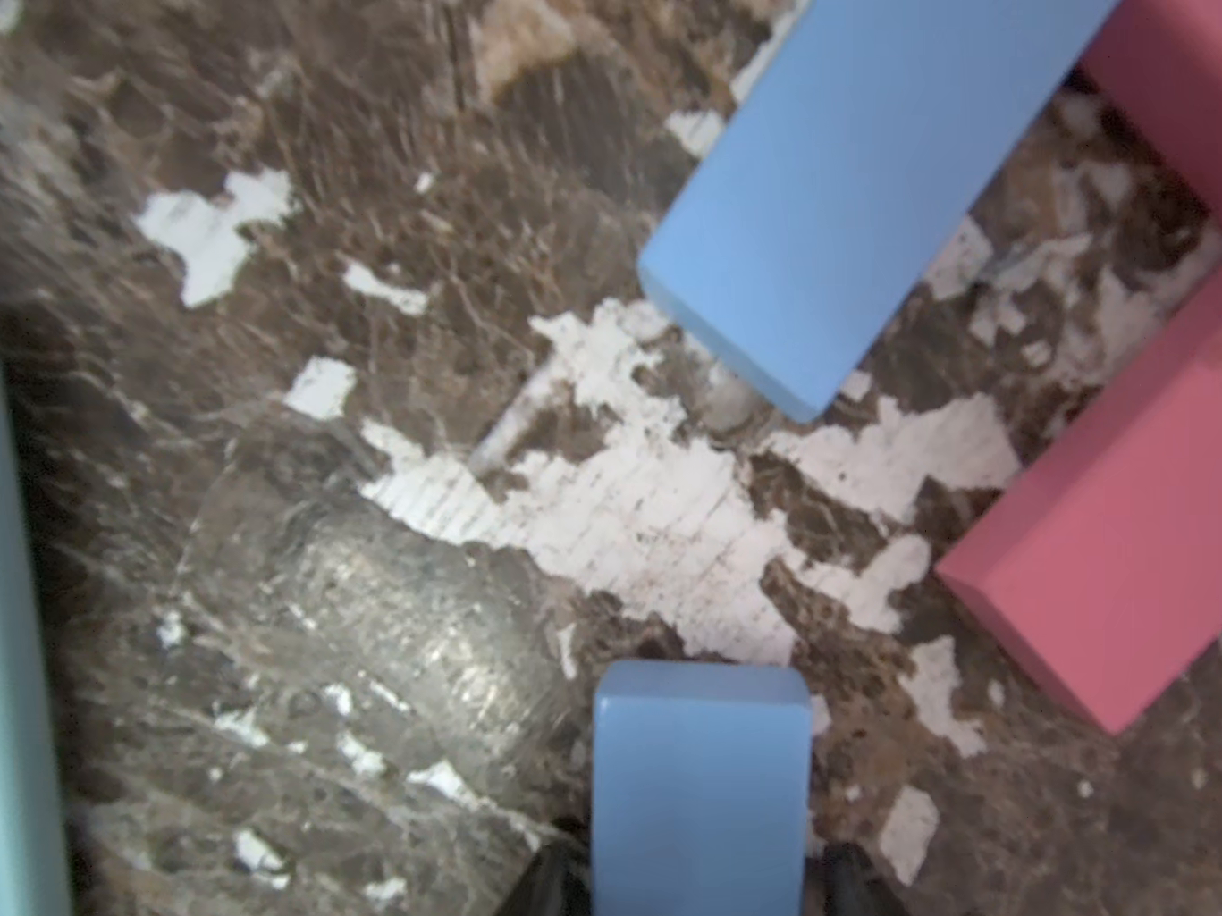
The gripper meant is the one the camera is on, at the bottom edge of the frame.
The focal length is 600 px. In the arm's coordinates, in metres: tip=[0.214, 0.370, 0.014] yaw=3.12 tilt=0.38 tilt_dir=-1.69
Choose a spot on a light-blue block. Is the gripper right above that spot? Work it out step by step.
Light-blue block: at (700, 761)
Spot straight below the gripper: (700, 880)
Gap right in the image ≈ -0.001 m
Gap up in the image ≈ 0.025 m
Image right, in the arm's axes = (cos(yaw), sin(yaw)) = (cos(3.12), sin(3.12)) = (-1.000, 0.022)
Image up, in the arm's axes = (-sin(yaw), cos(yaw)) = (-0.022, -1.000)
Move = gap right · image right + gap up · image up = -0.001 · (-1.000, 0.022) + 0.025 · (-0.022, -1.000) = (0.000, -0.025) m
Target = tip + move = (0.214, 0.370) + (0.000, -0.025) = (0.214, 0.345) m
Distance to move = √(0.000² + (-0.025)²) = 0.025 m
Lined up (within 0.02 m)? 0.025 ≥ 0.02, so no
